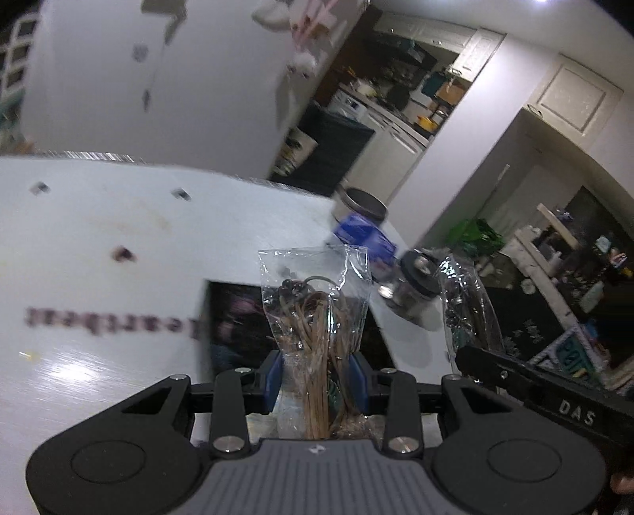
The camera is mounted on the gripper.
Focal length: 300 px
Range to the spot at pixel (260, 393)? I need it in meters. 0.097 meters.
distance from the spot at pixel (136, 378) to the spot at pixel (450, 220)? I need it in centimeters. 190.3 centimeters.
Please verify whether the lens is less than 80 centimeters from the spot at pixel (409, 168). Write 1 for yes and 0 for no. 0
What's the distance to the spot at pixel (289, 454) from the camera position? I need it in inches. 2.3 inches.
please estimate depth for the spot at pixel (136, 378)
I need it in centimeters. 23.9 centimeters.
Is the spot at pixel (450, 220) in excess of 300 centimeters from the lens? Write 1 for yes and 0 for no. 0
